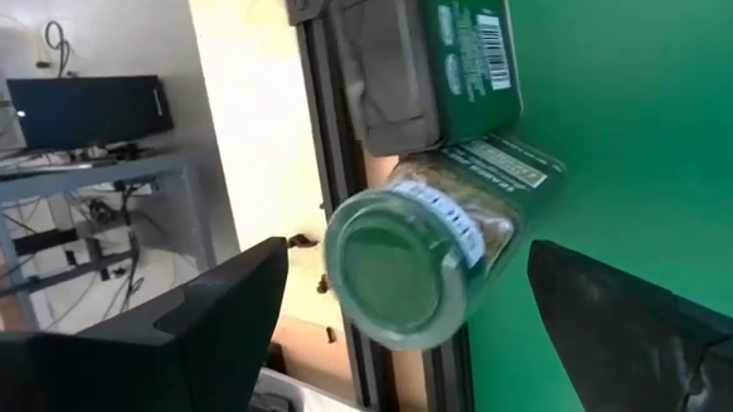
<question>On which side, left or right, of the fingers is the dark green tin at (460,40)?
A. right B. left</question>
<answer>A.</answer>
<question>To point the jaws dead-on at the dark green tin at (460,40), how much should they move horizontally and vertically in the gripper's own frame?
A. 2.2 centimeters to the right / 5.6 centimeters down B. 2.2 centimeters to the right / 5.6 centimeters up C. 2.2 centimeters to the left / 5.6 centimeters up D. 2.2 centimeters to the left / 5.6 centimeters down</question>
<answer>B.</answer>
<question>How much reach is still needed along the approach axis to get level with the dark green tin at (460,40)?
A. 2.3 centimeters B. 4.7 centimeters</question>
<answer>B.</answer>
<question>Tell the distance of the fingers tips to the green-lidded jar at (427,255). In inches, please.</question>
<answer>0.5 inches</answer>
